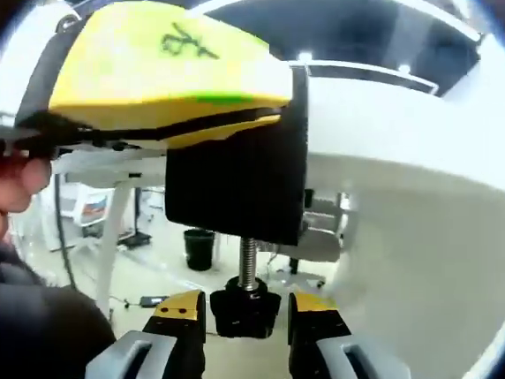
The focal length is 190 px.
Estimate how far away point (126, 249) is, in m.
1.410
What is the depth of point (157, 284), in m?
1.017
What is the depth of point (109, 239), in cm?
48.3
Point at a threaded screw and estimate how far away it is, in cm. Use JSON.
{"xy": [247, 255], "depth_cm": 7.9}
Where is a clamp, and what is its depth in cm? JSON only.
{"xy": [232, 179], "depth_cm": 5.2}
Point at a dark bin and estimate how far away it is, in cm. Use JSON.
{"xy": [199, 248], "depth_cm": 128.3}
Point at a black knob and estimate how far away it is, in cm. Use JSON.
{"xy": [245, 310], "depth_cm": 7.5}
